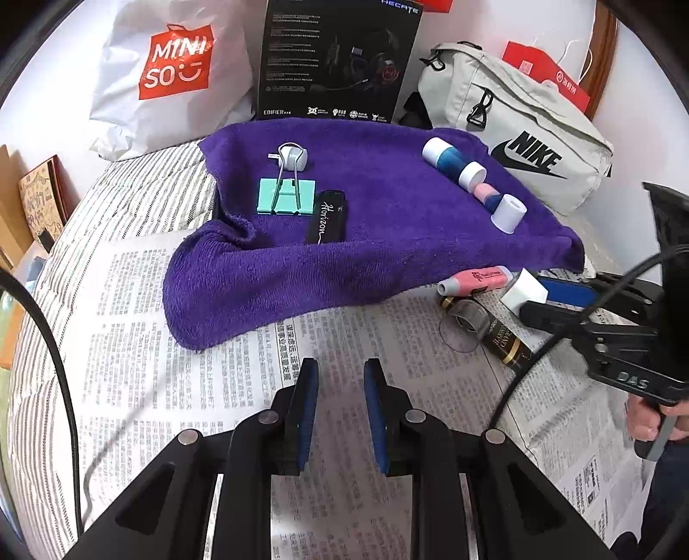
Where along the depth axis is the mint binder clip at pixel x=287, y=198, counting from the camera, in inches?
7.1in.
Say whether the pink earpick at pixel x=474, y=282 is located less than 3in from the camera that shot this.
No.
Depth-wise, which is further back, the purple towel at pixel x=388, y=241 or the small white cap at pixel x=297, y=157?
The small white cap.
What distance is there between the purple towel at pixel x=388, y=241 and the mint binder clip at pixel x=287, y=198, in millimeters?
89mm.
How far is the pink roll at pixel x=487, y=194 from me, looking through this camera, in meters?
0.236m.
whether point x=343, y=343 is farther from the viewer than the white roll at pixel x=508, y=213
No.
